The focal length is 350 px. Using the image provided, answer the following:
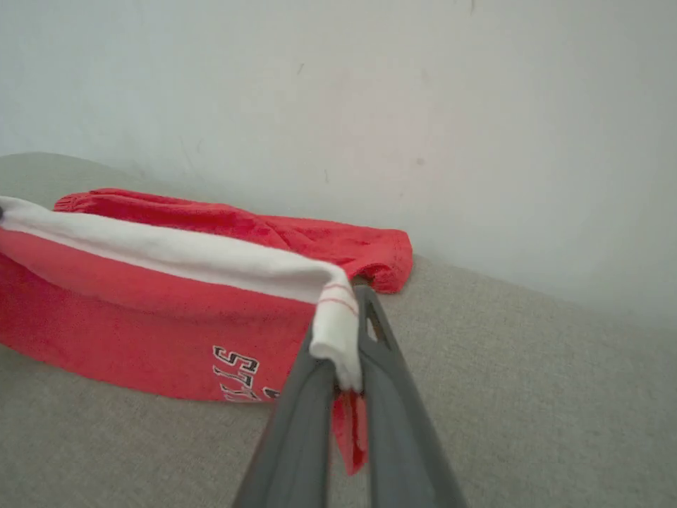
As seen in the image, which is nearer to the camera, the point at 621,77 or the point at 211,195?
the point at 621,77

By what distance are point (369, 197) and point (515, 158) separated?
17.9 cm

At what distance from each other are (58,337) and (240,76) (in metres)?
0.35

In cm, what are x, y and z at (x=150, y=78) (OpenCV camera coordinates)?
(-26.6, -24.9, 49.7)

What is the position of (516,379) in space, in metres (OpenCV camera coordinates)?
(0.120, 0.085, 0.232)

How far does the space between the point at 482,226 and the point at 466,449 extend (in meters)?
0.28

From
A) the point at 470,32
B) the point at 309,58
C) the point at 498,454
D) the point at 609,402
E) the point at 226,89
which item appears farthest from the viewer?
the point at 226,89

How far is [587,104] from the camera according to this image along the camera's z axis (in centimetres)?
29.5

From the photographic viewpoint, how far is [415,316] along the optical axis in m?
0.27

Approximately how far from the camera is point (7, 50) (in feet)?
1.97

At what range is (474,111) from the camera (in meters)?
0.34

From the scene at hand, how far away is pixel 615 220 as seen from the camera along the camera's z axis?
34.2 centimetres

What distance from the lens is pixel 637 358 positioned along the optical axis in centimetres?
25.4

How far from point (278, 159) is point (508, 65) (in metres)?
0.30

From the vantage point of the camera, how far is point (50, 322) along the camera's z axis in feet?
0.73

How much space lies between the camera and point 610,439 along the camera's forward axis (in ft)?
0.66

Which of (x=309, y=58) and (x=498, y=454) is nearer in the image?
(x=498, y=454)

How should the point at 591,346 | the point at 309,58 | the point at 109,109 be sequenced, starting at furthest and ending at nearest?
the point at 109,109 → the point at 309,58 → the point at 591,346

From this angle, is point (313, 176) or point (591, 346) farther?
point (313, 176)

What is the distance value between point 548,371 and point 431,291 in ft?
0.34

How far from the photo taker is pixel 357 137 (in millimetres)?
412

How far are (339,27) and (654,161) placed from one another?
1.060 ft

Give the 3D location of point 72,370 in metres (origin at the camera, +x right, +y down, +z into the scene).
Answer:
(-0.167, 0.073, 0.220)
